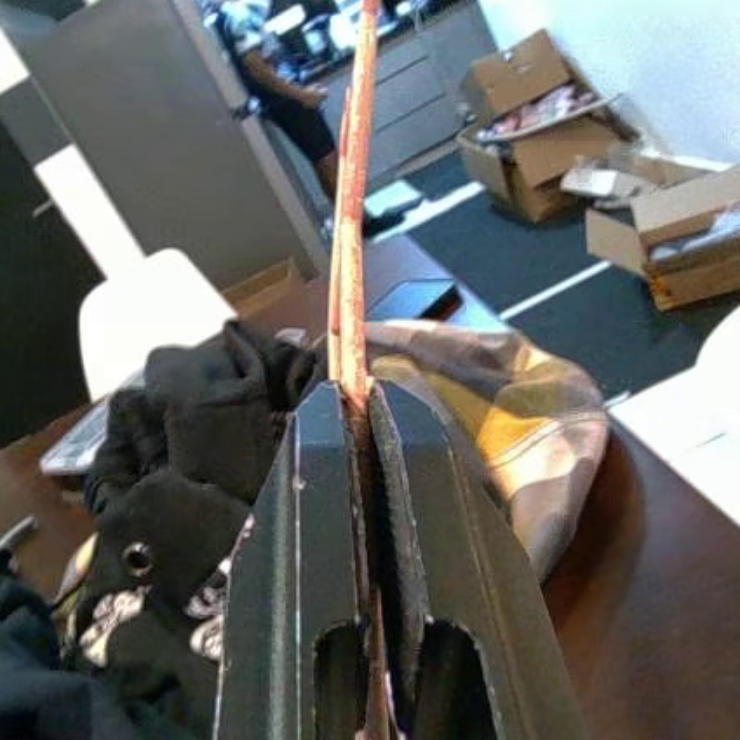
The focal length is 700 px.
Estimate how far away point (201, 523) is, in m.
0.289
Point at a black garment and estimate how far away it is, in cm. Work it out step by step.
Position in the image: (185, 457)
Endpoints: (120, 688), (238, 324)
Span in the image = √((238 - 120)² + (688 - 324)²) = 383 px
Actual span ≈ 17.0 cm
Depth = focal length · actual span / span in the image = 700 · 17.0 / 383 = 31.1 cm
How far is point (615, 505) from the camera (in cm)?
30.2
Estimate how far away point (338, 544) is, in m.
0.071
